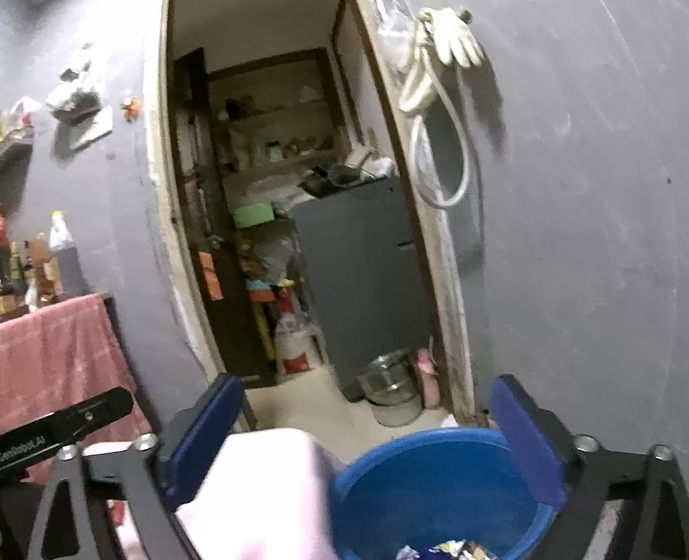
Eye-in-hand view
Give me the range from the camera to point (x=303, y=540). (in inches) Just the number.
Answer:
7.8
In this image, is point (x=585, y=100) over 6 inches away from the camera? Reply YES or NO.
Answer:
YES
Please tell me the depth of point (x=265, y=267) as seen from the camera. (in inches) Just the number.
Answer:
77.5
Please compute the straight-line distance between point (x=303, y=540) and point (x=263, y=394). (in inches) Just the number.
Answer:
58.1
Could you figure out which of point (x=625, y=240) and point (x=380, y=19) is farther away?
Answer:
point (x=380, y=19)
